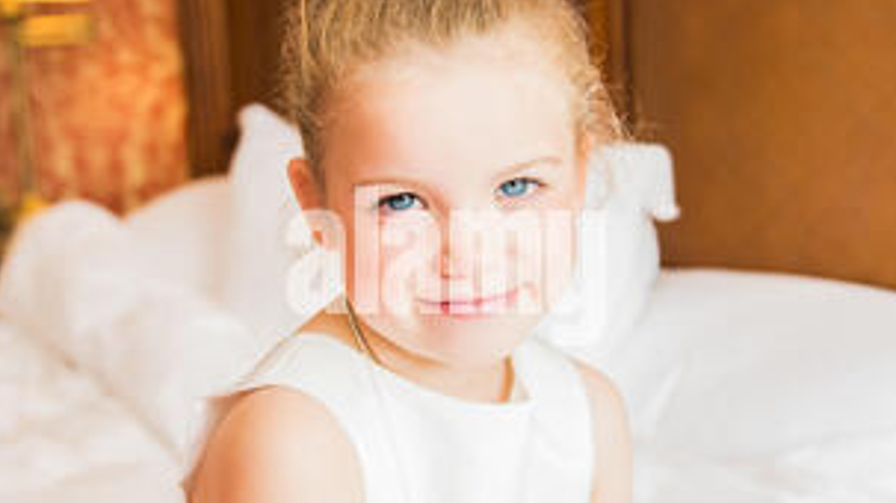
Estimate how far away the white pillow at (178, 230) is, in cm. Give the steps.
Endpoints: (214, 176), (214, 300)
Actual size ≈ 19.4 cm
Size in pixels = 300 - 176 = 124 px
Focal length ≈ 1230 px
Depth = focal length × actual size / size in pixels = 1230 × 19.4 / 124 = 192.4 cm
